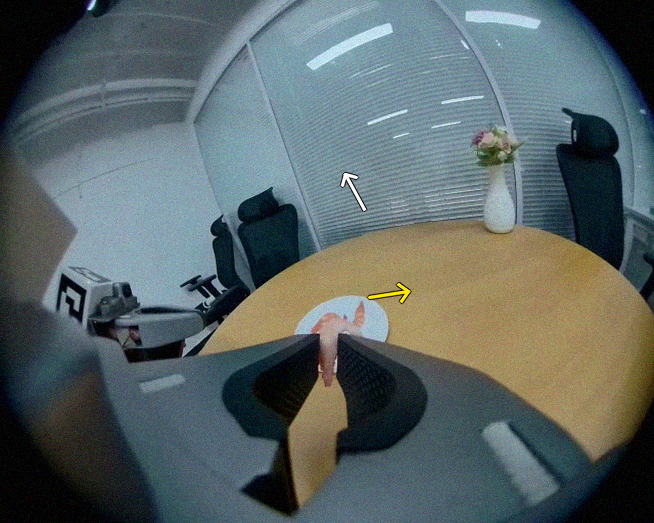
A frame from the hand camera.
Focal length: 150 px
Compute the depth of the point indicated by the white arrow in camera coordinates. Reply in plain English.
It's about 27.7 in away.
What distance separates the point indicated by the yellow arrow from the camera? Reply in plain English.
Somewhere near 10.5 in.
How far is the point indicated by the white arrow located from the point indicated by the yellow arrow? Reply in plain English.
Looks like 25.7 in.
